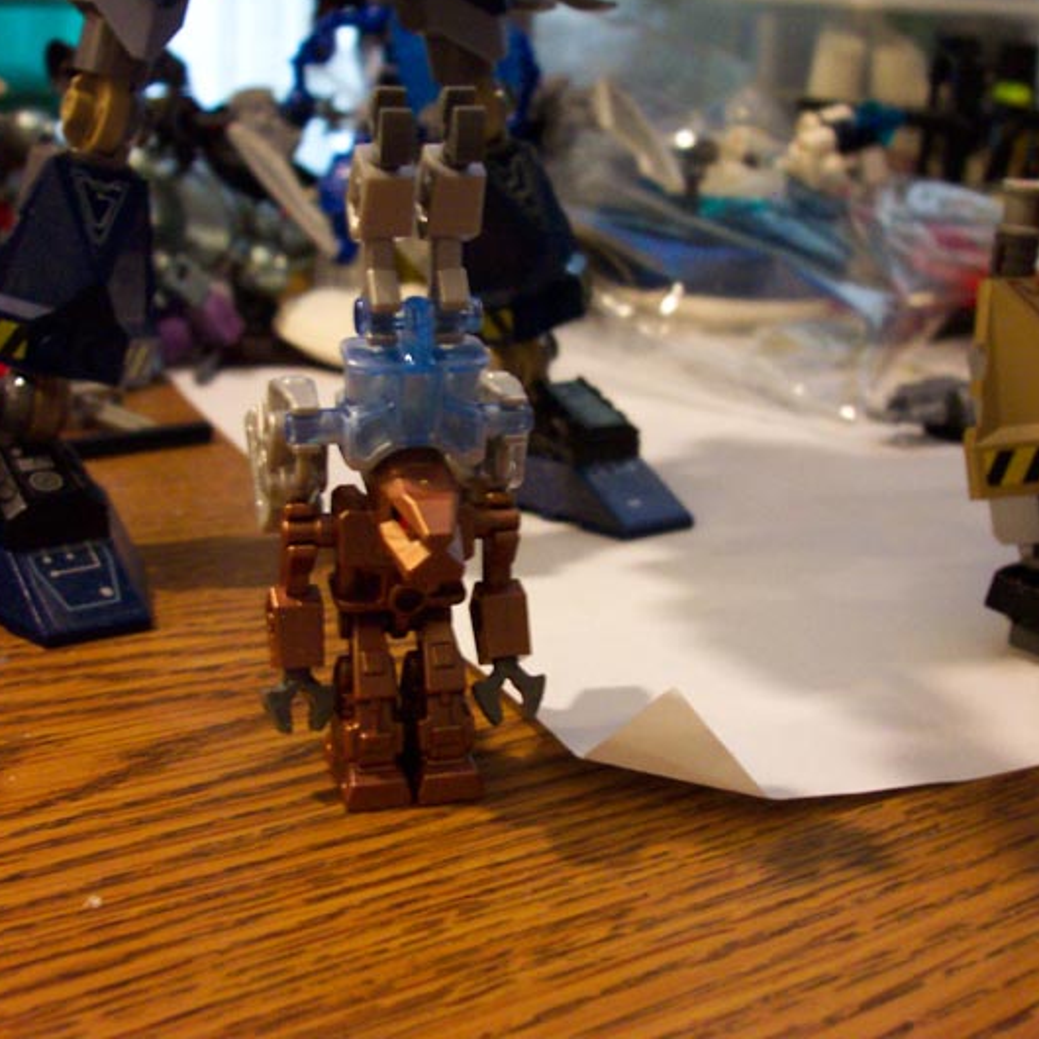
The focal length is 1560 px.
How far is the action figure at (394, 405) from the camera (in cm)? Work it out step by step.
Opposite edges: (380, 87), (435, 804)
Real span ≈ 8.9 cm
Span in the image = √((435 - 380)² + (804 - 87)²) = 719 px
Distance from the camera = focal length × real span / span in the image = 1560 × 8.9 / 719 = 19.3 cm
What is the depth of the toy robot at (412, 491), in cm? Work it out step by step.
Opposite edges: (380, 89), (434, 804)
Real span ≈ 8.8 cm
Span in the image = √((434 - 380)² + (804 - 89)²) = 717 px
Distance from the camera = focal length × real span / span in the image = 1560 × 8.8 / 717 = 19.1 cm
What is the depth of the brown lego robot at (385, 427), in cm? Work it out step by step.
Opposite edges: (380, 87), (435, 804)
Real span ≈ 8.9 cm
Span in the image = √((435 - 380)² + (804 - 87)²) = 719 px
Distance from the camera = focal length × real span / span in the image = 1560 × 8.9 / 719 = 19.3 cm
